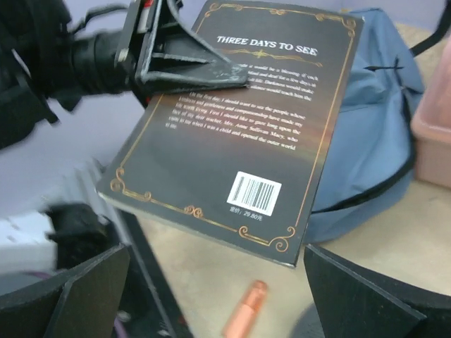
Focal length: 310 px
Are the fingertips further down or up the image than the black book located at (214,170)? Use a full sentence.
The fingertips are further down in the image.
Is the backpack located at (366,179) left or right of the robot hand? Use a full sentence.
The lateral correction needed for the backpack located at (366,179) is to the right.
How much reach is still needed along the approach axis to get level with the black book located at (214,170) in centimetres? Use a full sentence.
In the pointing direction, the distance still to close between the jaws and the black book located at (214,170) is 7.8 cm.
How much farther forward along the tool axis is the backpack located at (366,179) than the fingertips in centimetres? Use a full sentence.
Along where the gripper points, the separation between its tips and the backpack located at (366,179) is 18.1 cm.
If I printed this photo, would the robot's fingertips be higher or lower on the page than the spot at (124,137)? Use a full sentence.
In the photo, the robot's fingertips appear lower than the spot at (124,137).
